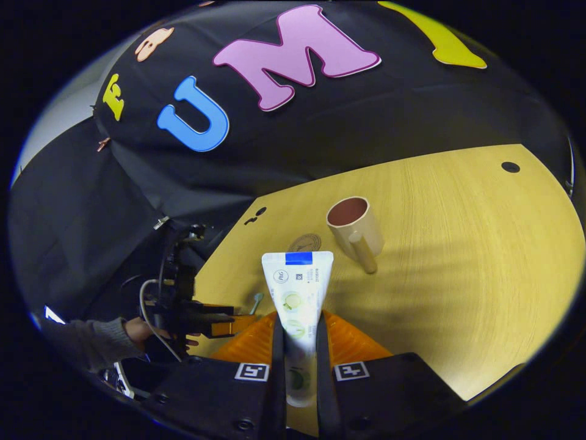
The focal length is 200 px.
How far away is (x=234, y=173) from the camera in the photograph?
0.756 meters

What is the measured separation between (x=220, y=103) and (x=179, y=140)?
28.9 cm

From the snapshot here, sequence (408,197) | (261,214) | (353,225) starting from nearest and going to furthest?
1. (353,225)
2. (408,197)
3. (261,214)

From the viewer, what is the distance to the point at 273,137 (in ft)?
1.864

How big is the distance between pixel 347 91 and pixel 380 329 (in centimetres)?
55.6

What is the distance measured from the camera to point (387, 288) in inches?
10.08

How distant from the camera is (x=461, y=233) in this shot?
238 mm

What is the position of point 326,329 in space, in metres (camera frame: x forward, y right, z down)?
(0.105, 0.021, 0.078)

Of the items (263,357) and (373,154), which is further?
(373,154)

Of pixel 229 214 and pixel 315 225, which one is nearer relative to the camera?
pixel 315 225

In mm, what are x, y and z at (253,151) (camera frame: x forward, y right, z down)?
(633, -137, -270)

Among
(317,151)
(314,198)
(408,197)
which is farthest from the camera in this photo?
(314,198)

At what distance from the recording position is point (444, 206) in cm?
30.4

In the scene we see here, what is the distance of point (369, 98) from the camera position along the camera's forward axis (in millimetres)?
374

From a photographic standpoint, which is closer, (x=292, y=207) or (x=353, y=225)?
(x=353, y=225)

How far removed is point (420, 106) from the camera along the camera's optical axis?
0.332 m

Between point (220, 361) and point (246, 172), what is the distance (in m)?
0.744

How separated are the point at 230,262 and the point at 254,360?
57.5 centimetres

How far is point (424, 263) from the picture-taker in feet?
0.816

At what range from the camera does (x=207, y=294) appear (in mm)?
524

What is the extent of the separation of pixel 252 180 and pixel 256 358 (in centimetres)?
75.5

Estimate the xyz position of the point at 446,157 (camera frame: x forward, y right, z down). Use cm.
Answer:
(39.5, 42.3, -20.0)

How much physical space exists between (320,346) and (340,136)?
56.1 centimetres
